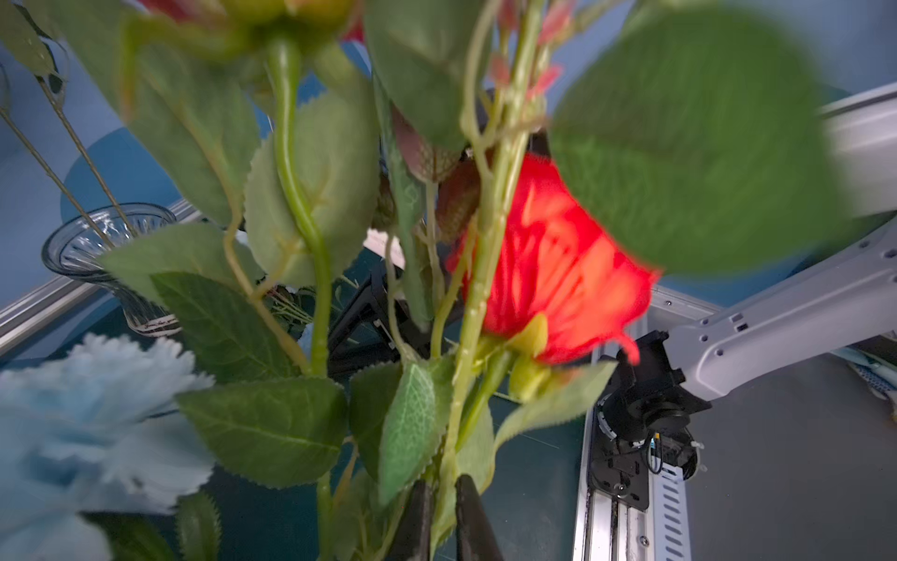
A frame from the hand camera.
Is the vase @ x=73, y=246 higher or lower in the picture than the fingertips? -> Higher.
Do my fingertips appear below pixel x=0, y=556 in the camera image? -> No.
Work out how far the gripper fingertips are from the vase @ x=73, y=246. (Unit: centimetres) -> 37.7 cm.
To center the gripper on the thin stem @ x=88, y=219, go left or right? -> Left.
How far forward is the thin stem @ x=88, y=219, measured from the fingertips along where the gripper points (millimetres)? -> 216 mm.
